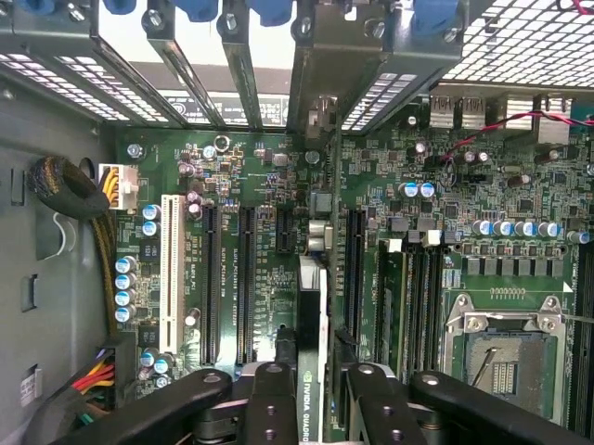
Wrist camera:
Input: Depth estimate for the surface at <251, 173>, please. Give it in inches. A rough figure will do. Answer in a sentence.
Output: The surface at <251, 173> is at a depth of 8 inches.
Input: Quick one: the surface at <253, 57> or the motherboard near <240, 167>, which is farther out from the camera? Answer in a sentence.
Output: As for the motherboard near <240, 167> and the surface at <253, 57>, the farther away is the motherboard near <240, 167>.
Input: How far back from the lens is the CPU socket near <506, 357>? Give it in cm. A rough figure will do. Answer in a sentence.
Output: In this image, the depth of the CPU socket near <506, 357> is roughly 22 centimeters.
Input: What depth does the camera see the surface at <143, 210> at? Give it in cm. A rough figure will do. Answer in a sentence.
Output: The depth of the surface at <143, 210> is 20 centimeters.
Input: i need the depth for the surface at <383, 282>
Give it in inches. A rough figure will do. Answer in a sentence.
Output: Seen from the camera, the surface at <383, 282> lies at a depth of 8 inches.
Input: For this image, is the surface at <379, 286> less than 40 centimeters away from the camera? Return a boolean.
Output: True
